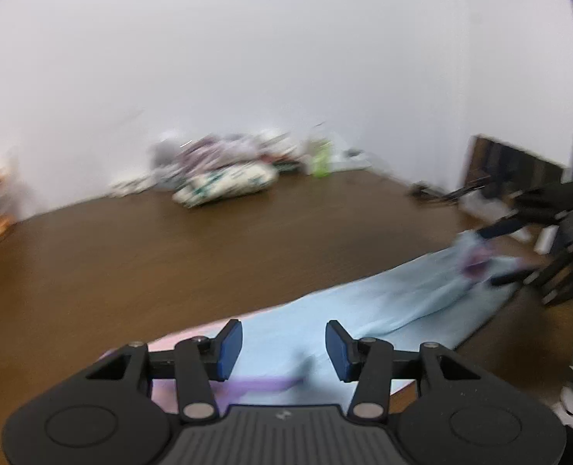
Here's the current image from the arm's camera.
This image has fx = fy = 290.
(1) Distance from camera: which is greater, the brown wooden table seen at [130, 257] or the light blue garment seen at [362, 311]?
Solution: the brown wooden table
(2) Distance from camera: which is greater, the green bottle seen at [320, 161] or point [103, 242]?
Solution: the green bottle seen at [320, 161]
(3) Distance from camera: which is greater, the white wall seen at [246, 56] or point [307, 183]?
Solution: the white wall seen at [246, 56]
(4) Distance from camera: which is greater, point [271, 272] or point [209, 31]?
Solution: point [209, 31]
